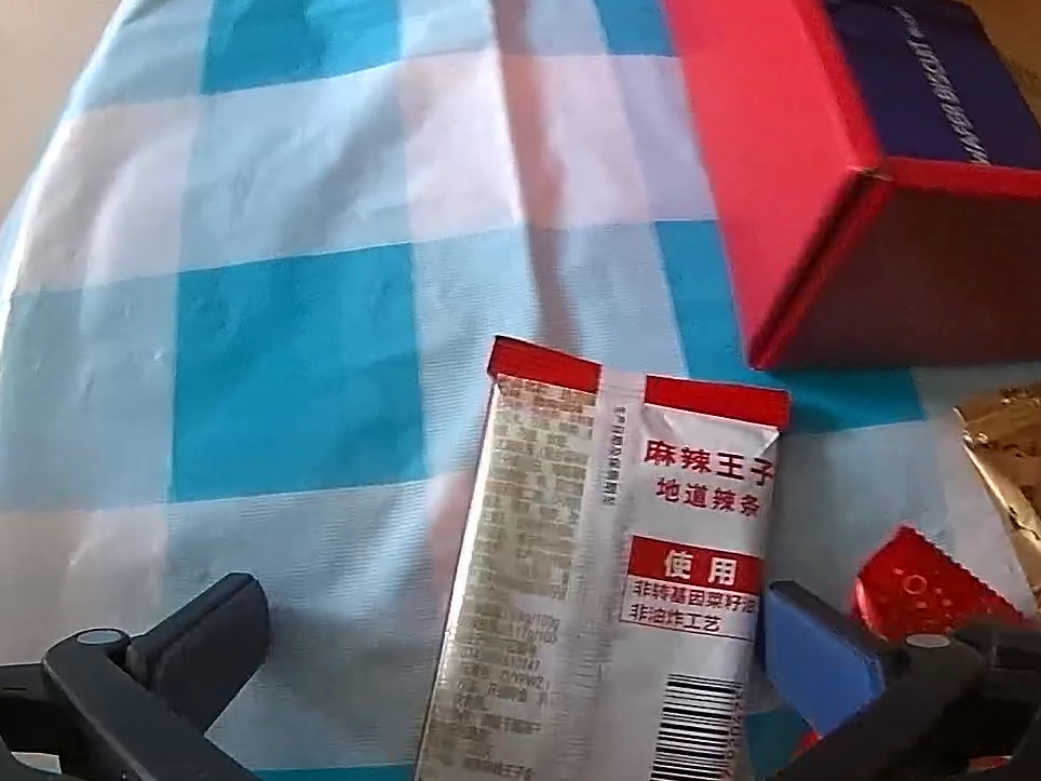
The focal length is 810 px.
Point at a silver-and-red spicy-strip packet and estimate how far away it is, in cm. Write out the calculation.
Position in the image: (605, 609)
Endpoints: (456, 577), (755, 633)
Size in pixels = √((755 - 456)² + (633 - 577)²) = 304 px
Actual size ≈ 5.6 cm
Distance = focal length · actual size / size in pixels = 810 · 5.6 / 304 = 14.9 cm
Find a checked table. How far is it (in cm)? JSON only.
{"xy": [292, 328], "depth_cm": 17.1}
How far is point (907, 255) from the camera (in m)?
0.124
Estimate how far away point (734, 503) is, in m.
0.148
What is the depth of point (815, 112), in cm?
11.7
